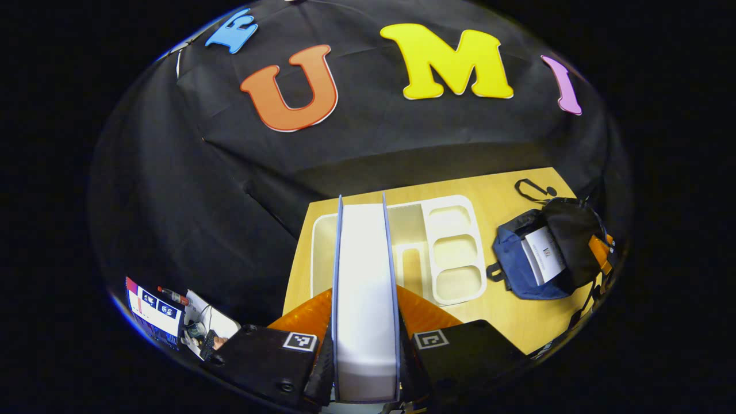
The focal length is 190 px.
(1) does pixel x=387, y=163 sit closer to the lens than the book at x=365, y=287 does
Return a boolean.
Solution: False
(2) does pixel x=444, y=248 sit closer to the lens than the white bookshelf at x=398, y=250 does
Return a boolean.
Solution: True
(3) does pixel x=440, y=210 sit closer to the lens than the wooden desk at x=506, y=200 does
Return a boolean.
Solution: True
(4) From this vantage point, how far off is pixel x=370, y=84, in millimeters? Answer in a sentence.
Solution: The camera sees pixel x=370, y=84 at a depth of 367 millimeters.
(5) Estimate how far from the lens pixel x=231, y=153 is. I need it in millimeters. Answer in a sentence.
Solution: The camera is separated from pixel x=231, y=153 by 520 millimeters.
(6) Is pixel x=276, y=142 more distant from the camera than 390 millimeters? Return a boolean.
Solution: True
